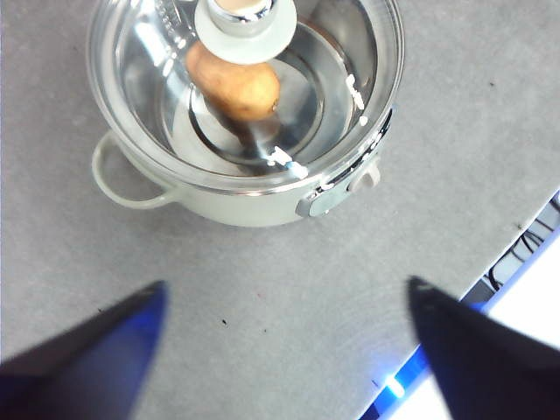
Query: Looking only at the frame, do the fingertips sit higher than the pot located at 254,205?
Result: No.
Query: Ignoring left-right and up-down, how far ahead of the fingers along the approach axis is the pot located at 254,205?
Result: It's 18.1 centimetres.
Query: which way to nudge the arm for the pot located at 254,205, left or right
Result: Left, as far as I can tell.
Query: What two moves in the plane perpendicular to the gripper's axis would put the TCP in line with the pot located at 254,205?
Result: Shift 2.6 centimetres to the left and 3.4 centimetres down.
